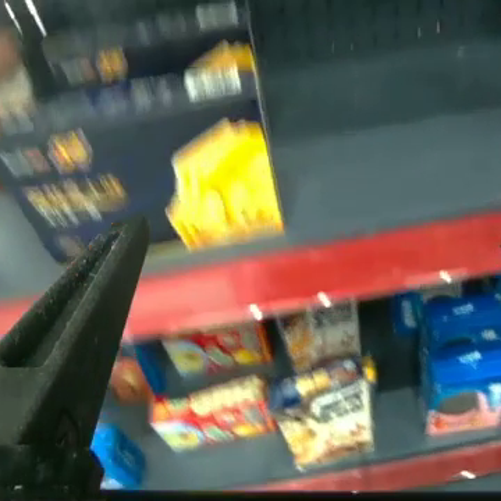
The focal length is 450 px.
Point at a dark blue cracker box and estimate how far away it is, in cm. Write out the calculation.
Position in the image: (145, 48)
Edges: (48, 66), (246, 26)
Span in pixels = sqrt((246 - 48)^2 + (66 - 26)^2) = 202 px
Real span: about 15.8 cm
Distance = focal length * real span / span in pixels = 450 * 15.8 / 202 = 35.2 cm
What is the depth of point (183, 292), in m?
0.31
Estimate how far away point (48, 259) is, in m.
0.33
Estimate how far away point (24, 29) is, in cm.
45.1
